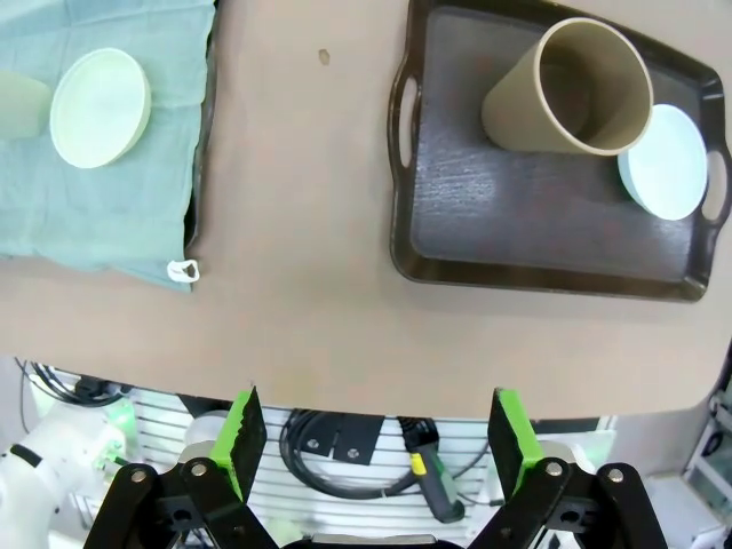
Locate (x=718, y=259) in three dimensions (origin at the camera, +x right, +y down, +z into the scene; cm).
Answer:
(45.4, -3.2, 40.0)

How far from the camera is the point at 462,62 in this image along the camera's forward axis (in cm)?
34.3

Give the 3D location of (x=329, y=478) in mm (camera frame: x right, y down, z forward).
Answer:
(-62, 318, 627)

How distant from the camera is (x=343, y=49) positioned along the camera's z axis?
1.125ft

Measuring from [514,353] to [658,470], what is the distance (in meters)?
1.954

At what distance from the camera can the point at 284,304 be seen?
403mm

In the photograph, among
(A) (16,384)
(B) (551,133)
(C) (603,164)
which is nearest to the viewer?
(B) (551,133)

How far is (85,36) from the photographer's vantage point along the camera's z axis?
0.316 m

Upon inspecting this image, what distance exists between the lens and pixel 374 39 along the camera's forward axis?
341mm

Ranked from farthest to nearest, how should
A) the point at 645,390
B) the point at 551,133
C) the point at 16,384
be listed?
the point at 16,384 → the point at 645,390 → the point at 551,133

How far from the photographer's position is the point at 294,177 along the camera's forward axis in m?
0.373

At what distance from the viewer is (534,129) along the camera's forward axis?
24.0 cm

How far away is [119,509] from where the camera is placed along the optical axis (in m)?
0.075

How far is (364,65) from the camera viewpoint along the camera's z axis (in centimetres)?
34.7

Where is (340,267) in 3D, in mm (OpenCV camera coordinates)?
(-26, -16, 394)

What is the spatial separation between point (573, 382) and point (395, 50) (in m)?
0.402

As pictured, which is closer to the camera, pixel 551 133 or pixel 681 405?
pixel 551 133

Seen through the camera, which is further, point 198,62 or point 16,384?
point 16,384

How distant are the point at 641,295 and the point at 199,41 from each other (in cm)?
51.5

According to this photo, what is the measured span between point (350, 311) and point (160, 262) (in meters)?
0.191

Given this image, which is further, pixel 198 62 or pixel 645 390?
pixel 645 390

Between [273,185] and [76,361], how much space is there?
33.2 cm

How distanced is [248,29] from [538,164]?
30.8 cm
